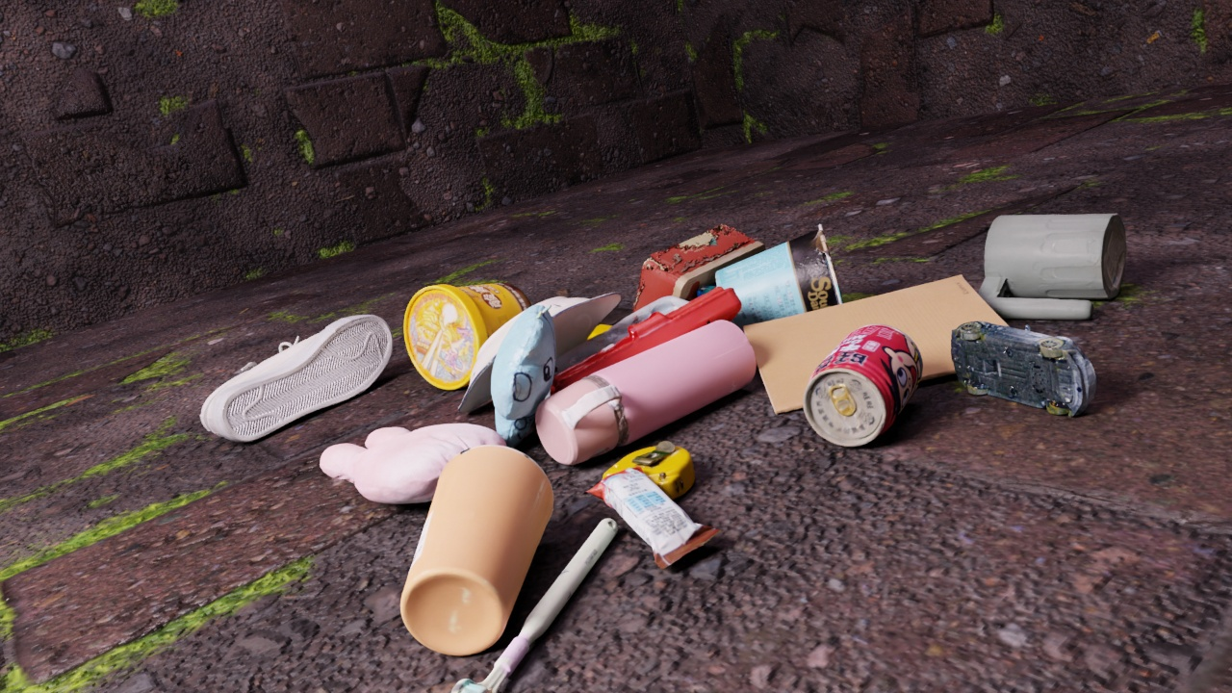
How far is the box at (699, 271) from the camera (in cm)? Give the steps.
Endpoints: (636, 297), (763, 243)
True span: about 16.2 cm
Span in pixels = sqrt((763 - 636)^2 + (297 - 243)^2) = 138 px
Focal length: about 880 px
Distance from the camera = focal length * true span / span in pixels = 880 * 16.2 / 138 = 103.3 cm
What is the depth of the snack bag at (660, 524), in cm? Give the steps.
Endpoints: (616, 473), (691, 552)
True span: about 7.0 cm
Span in pixels = sqrt((691 - 616)^2 + (552 - 473)^2) = 109 px
Distance from the camera = focal length * true span / span in pixels = 880 * 7.0 / 109 = 56.5 cm
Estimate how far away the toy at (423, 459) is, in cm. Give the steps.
Endpoints: (320, 456), (504, 445)
True span: about 15.2 cm
Span in pixels = sqrt((504 - 320)^2 + (456 - 445)^2) = 184 px
Distance from the camera = focal length * true span / span in pixels = 880 * 15.2 / 184 = 72.7 cm
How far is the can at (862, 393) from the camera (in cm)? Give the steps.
Endpoints: (900, 331), (825, 440)
True span: about 9.8 cm
Span in pixels = sqrt((900 - 825)^2 + (440 - 331)^2) = 132 px
Distance from the camera = focal length * true span / span in pixels = 880 * 9.8 / 132 = 65.3 cm
